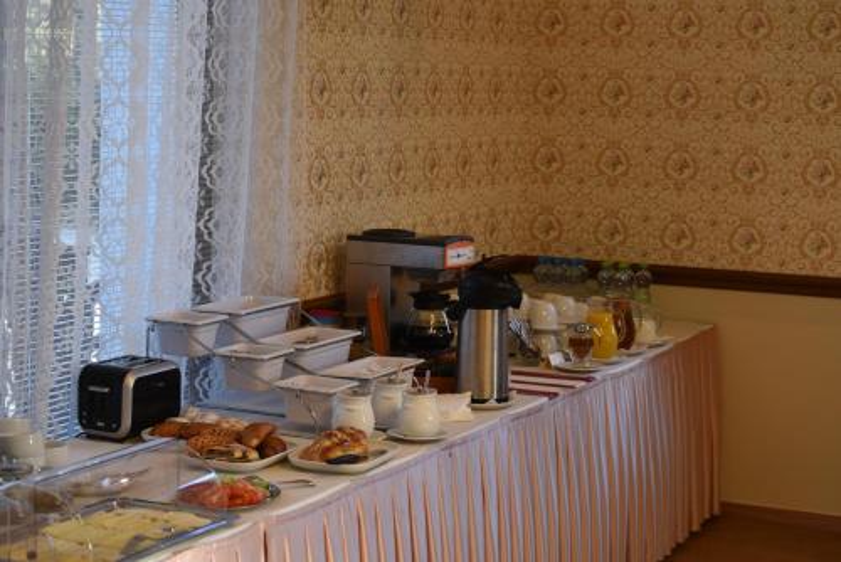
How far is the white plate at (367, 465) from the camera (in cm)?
306.2
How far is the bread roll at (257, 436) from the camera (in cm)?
310.9
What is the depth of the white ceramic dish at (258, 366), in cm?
343.2
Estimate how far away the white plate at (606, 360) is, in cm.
442.2
